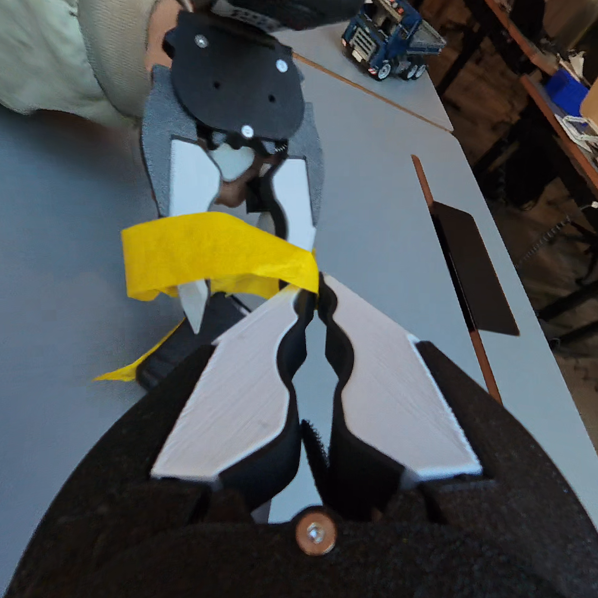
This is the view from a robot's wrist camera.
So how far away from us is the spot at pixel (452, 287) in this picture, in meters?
Approximately 0.505 meters.
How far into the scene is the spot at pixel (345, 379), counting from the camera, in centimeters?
Depth: 9.5 centimeters.
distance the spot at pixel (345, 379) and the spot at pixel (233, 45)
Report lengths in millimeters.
Just about 185 millimeters.
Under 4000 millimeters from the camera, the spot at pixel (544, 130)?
Yes
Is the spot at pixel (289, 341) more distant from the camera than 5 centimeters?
Yes
